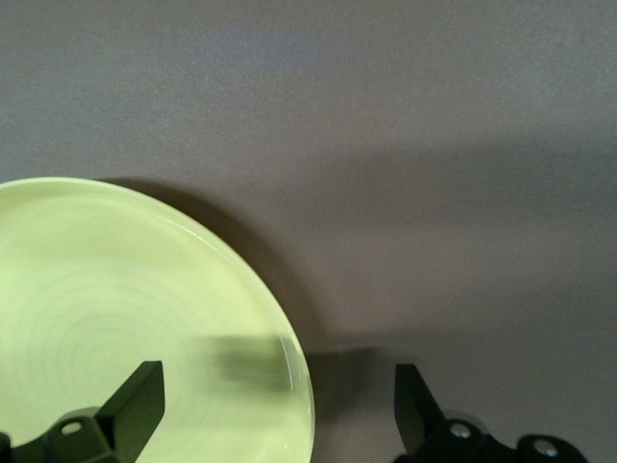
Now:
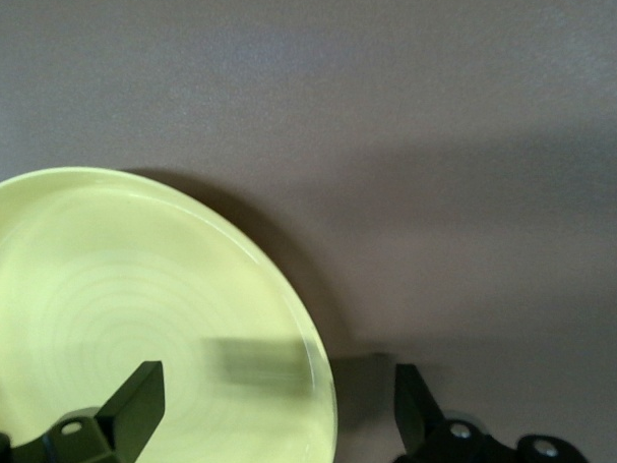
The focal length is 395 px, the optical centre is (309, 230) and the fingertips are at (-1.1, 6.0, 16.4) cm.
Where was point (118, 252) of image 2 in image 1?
[96, 260]
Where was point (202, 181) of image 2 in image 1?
[183, 191]
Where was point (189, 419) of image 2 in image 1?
[172, 420]
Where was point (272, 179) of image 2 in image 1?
[252, 189]
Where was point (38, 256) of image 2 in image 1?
[14, 264]
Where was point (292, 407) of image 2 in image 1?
[271, 402]
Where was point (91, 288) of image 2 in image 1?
[69, 295]
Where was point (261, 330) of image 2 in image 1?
[239, 330]
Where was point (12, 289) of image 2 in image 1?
out of view
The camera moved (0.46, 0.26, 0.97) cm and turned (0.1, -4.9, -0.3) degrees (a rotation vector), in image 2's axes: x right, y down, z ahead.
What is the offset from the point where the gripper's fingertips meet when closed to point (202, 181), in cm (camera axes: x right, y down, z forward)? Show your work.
Same point in image 1: (183, 191)
Lens distortion: small
Corrected for the turn = (183, 191) rotated by (-0.1, 4.9, 0.3) degrees = (220, 192)
Shift in x = 220 − 202 = 18 px
Pixels from centre = 220 − 309 = -89 px
Depth = (focal length × move right − pixels from centre × move ahead) ÷ shift = (395 × 0.46 − (-89) × 0.97) ÷ 18 = (181.7 − (-86.33)) ÷ 18 = 268.03 ÷ 18 = 14.9 cm
Right of the camera = (x − centre x) × depth ÷ focal length = (202 − 309) × 14.9 ÷ 395 = -4.0 cm
Down from the camera = (y − centre y) × depth ÷ focal length = (181 − 230) × 14.9 ÷ 395 = -1.8 cm
From the fingertips = (right, down, depth) − fingertips = (-4.0, -1.8, 14.9) − (-1.1, 6.0, 16.4) = (-2.9, -7.8, -1.5) cm
Between the fingers? no
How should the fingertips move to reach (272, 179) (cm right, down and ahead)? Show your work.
Same point in image 1: (252, 189)
Lens distortion: small
Corrected for the turn = (252, 189) rotated by (-0.1, 4.9, 0.3) degrees = (286, 190)
Shift in x = 286 − 272 = 14 px
Pixels from centre = 286 − 309 = -23 px
Depth = (focal length × move right − pixels from centre × move ahead) ÷ shift = (395 × 0.46 − (-23) × 0.97) ÷ 14 = (181.7 − (-22.31)) ÷ 14 = 204.01 ÷ 14 = 14.6 cm
Right of the camera = (x − centre x) × depth ÷ focal length = (272 − 309) × 14.6 ÷ 395 = -1.4 cm
Down from the camera = (y − centre y) × depth ÷ focal length = (179 − 230) × 14.6 ÷ 395 = -1.9 cm
From the fingertips = (right, down, depth) − fingertips = (-1.4, -1.9, 14.6) − (-1.1, 6.0, 16.4) = (-0.3, -7.9, -1.8) cm
Between the fingers? no
